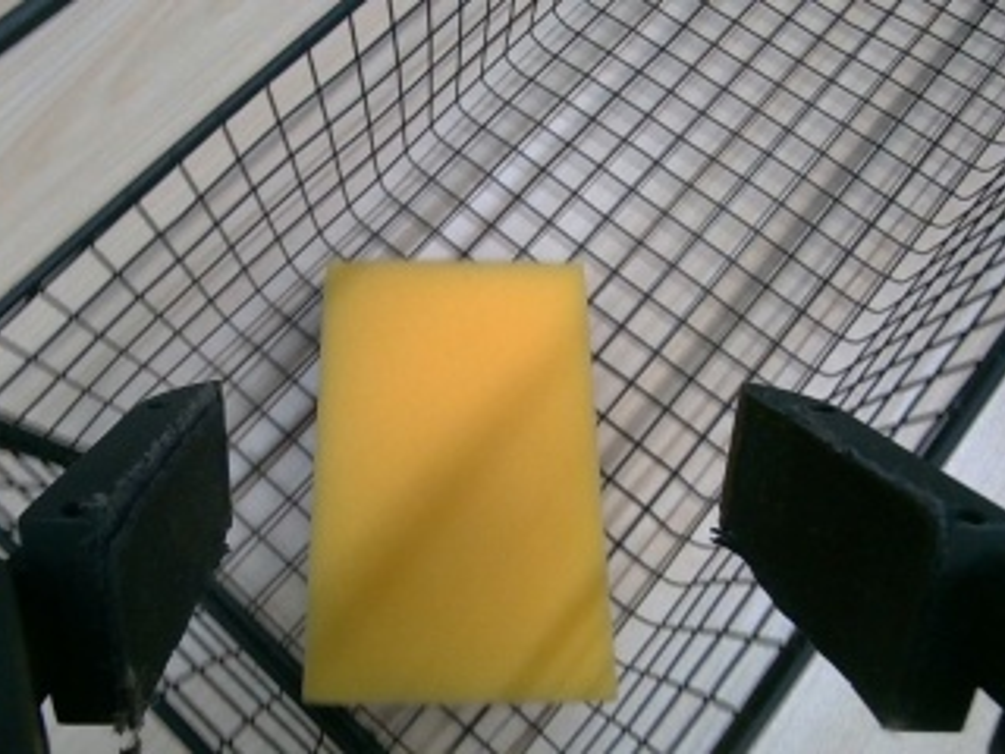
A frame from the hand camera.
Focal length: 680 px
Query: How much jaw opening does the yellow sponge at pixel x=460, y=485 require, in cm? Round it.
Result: 7 cm
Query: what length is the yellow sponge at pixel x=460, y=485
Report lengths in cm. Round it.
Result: 10 cm
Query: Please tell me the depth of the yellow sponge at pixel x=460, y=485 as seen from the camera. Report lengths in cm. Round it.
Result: 16 cm
